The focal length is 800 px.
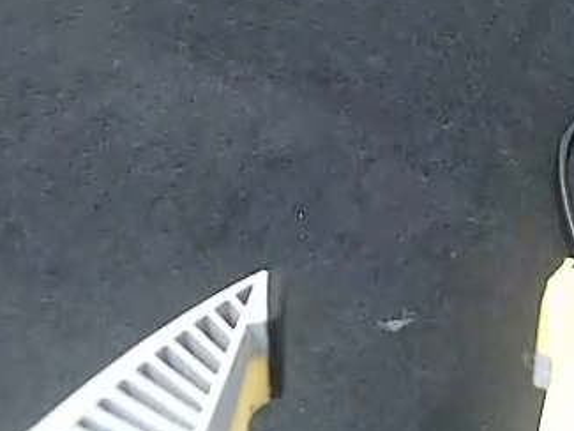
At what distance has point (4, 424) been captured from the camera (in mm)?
201

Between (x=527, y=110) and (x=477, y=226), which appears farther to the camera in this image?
(x=527, y=110)

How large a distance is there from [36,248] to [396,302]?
9.9cm

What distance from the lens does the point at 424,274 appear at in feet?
0.74

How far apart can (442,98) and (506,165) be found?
30mm

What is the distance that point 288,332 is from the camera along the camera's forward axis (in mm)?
215

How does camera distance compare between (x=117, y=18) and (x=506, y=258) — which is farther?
(x=117, y=18)

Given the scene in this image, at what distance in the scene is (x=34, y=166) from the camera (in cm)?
23.3

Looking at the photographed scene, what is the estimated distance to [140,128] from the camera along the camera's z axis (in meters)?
0.24

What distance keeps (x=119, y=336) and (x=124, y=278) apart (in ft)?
0.05

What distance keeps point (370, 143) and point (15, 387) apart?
0.387 feet

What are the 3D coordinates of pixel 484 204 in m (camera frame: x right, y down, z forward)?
(0.059, -0.003, 0.236)

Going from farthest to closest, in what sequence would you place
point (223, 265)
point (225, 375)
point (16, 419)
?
point (223, 265) → point (16, 419) → point (225, 375)

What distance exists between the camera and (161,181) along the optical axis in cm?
23.3

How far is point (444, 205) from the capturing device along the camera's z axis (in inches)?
9.25

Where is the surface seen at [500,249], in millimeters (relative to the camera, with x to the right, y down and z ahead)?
(61, 10, 230)

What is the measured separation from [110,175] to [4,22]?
0.07 metres

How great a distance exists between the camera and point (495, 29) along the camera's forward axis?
0.27m

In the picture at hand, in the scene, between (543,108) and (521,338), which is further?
(543,108)

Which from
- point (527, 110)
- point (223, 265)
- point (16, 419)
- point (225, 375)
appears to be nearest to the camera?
point (225, 375)

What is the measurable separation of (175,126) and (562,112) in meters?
0.12

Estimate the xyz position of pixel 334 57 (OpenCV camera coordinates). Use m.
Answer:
(0.015, -0.051, 0.258)

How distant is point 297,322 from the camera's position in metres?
0.22
